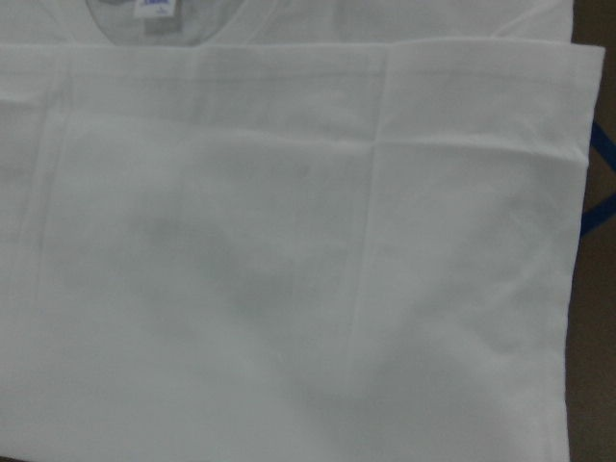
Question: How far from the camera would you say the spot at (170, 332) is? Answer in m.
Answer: Roughly 0.301 m from the viewpoint.

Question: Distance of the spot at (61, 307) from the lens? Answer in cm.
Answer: It's about 31.7 cm away.

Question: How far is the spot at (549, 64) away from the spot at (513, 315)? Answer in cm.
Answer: approx 15.6 cm

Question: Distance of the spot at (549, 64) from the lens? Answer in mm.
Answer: Close to 275 mm.

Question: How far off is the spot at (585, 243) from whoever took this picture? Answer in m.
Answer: It's 0.265 m away.

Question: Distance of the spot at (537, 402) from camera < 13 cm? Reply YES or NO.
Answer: NO

